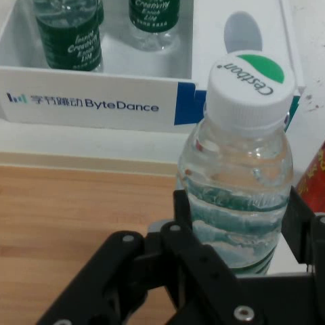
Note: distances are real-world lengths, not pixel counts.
Could you work out the distance between the spot at (266, 185) and the spot at (304, 167)? Answer in a sentence.
Measured in 3D, the distance from the spot at (266, 185) to the spot at (304, 167) is 28.2 centimeters.
Are the camera and the spot at (124, 258) less than 31 centimeters apart? (yes/no)
yes
Which is closer: the spot at (266, 185), the spot at (76, 78)? Answer in a sentence.
Checking the spot at (266, 185) against the spot at (76, 78), the one with less depth is the spot at (266, 185).
